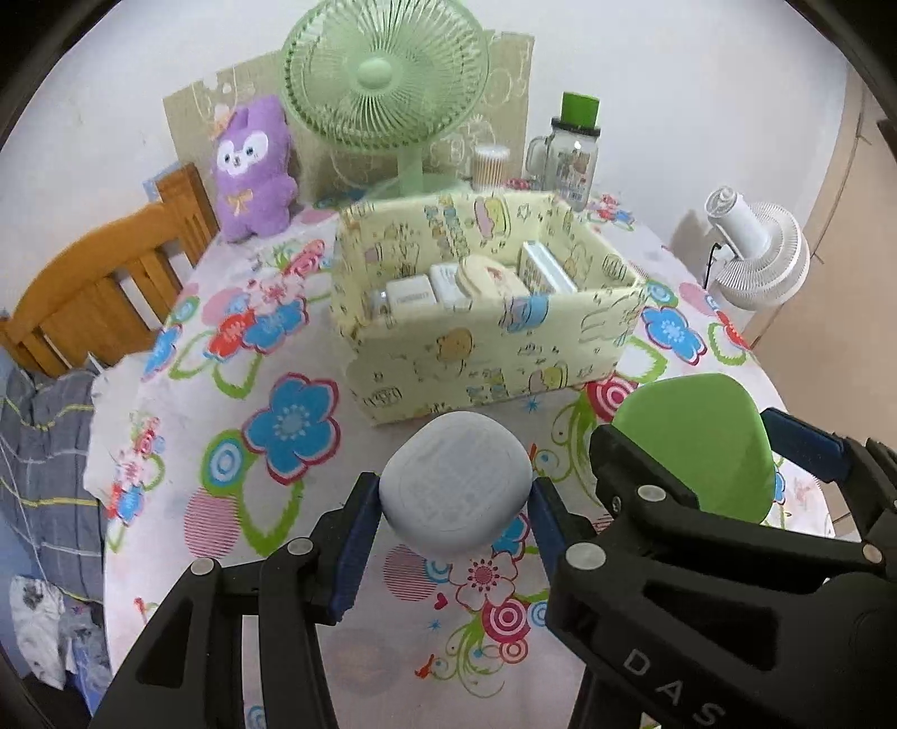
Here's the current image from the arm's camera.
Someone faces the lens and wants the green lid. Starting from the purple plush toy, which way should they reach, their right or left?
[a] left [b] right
a
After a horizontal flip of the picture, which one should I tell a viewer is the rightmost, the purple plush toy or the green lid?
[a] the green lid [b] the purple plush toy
b
